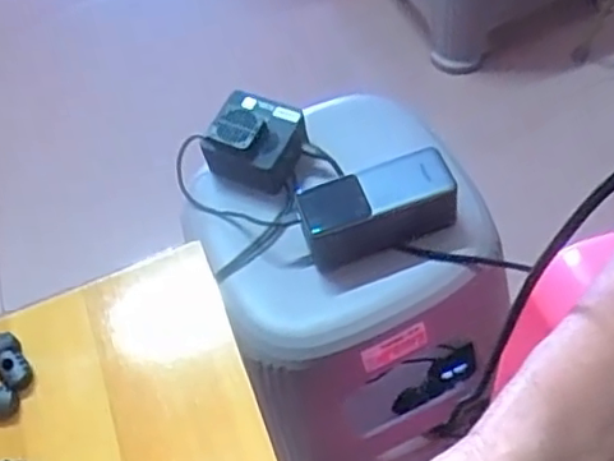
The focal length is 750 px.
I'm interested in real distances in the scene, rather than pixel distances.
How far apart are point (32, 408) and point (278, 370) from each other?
0.262 m

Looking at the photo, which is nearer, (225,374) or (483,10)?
(225,374)

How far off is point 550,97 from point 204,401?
850 mm

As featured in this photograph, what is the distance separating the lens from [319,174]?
0.681 metres

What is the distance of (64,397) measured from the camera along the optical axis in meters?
0.396

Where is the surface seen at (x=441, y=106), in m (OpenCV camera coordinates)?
(0.184, -0.170, 1.033)

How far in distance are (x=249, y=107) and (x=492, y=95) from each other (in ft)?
1.601

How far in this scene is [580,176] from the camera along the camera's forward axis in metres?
1.121

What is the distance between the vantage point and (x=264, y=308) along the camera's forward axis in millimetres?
646

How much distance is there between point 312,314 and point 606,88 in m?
0.696

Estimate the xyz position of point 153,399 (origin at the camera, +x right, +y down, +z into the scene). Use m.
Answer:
(-0.081, 0.089, 0.391)

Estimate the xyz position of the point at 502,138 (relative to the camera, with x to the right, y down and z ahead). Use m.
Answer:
(0.277, -0.130, 1.071)

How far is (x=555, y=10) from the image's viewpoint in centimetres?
113.3

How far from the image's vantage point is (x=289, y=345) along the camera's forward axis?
0.625 m

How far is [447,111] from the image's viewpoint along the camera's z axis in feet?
3.368

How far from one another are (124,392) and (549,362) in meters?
0.219

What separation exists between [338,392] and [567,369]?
395 mm

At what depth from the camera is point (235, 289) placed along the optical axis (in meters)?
0.663

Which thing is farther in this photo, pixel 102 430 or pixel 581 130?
pixel 581 130

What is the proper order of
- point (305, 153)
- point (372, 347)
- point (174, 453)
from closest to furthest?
point (174, 453)
point (372, 347)
point (305, 153)

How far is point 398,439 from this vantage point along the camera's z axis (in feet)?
2.586

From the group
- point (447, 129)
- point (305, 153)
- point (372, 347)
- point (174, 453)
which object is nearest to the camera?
point (174, 453)

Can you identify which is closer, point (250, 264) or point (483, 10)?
point (250, 264)
